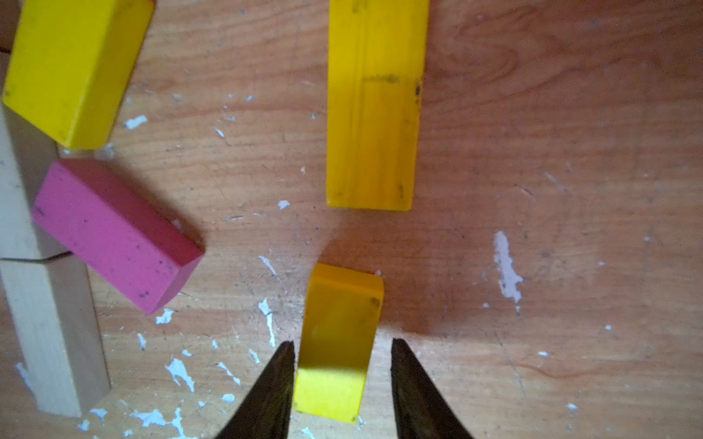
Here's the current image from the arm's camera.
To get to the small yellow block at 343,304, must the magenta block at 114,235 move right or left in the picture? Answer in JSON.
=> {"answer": "right"}
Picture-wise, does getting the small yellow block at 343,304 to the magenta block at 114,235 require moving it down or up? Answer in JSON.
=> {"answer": "up"}
